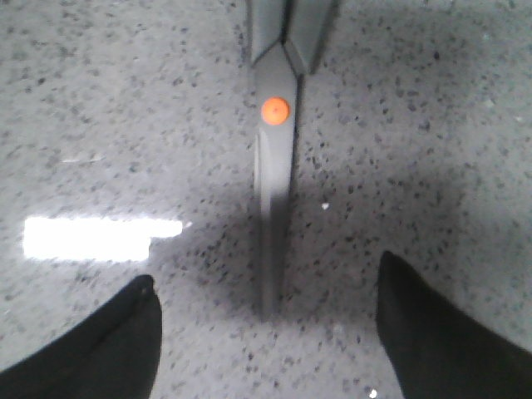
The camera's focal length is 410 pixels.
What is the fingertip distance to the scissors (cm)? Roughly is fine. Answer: 9 cm
